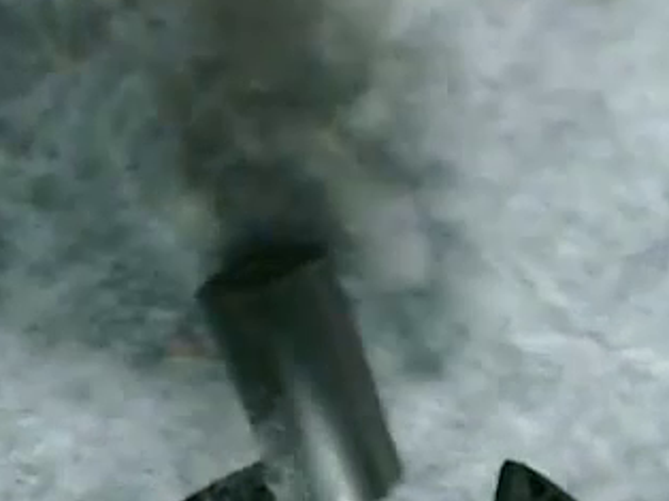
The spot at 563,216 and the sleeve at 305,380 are 4.6 cm apart.
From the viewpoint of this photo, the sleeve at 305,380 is 12.1 cm away.
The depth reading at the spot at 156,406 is 13.3 cm.
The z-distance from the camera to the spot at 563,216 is 13.8 cm.
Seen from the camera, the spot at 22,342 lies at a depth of 12.8 cm.
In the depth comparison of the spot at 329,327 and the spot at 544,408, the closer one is the spot at 329,327.
